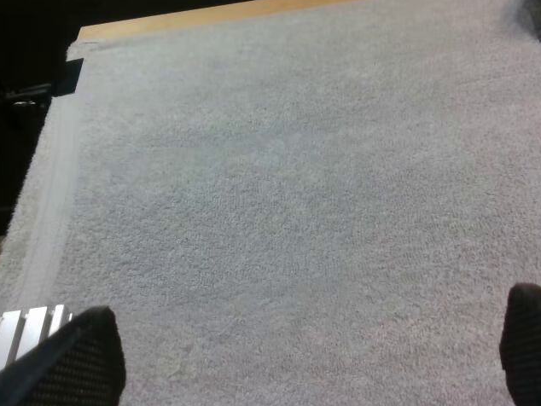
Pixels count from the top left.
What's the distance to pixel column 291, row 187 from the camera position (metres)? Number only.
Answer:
0.411
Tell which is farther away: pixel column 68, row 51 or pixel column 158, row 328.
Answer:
pixel column 68, row 51
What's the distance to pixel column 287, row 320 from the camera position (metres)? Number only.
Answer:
0.329
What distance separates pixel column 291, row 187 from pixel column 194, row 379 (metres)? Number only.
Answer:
0.167
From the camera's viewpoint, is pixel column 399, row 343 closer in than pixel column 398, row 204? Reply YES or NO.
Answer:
YES
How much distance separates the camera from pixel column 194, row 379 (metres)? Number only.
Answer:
0.309
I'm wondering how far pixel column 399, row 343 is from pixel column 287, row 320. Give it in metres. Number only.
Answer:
0.070
